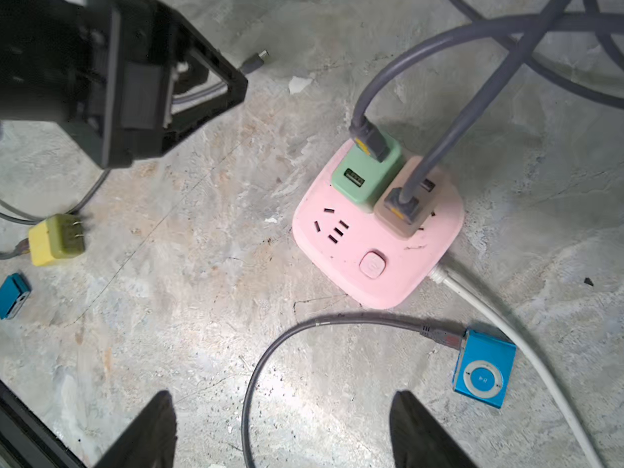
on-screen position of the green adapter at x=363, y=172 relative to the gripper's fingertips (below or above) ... above
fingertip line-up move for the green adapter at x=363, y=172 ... 4.8 cm to the right / 2.5 cm up
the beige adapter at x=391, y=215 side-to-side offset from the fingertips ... 6.1 cm to the right
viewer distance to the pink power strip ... 23.0 cm
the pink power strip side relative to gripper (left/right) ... right
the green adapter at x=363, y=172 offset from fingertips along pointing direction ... 11.9 cm
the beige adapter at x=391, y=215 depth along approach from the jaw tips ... 10.2 cm
